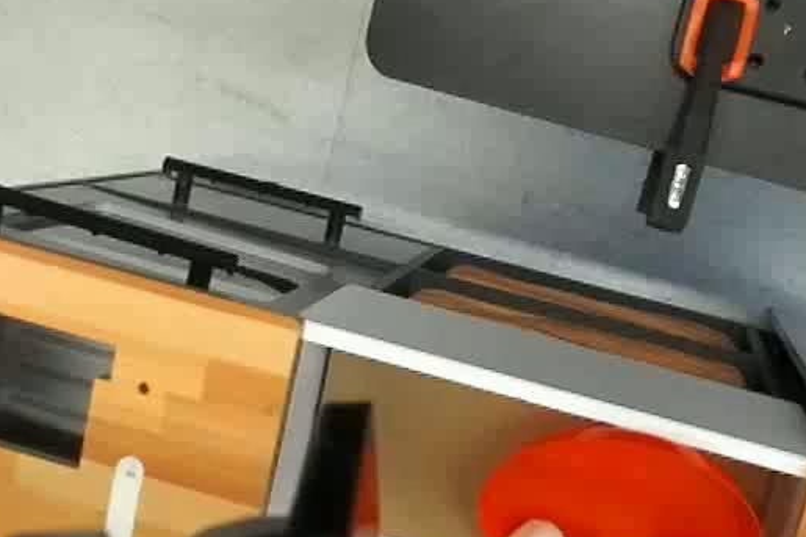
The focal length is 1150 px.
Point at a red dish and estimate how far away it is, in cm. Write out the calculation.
Location: (631, 490)
Endpoints: (489, 476), (759, 524)
Span in pixels = sqrt((759 - 489)**2 + (524 - 476)**2) = 274 px
Physical span ~ 18.2 cm
Depth = focal length * physical span / span in pixels = 1150 * 18.2 / 274 = 76.4 cm
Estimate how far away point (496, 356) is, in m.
0.834
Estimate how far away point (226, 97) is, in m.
1.384
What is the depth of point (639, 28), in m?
0.551
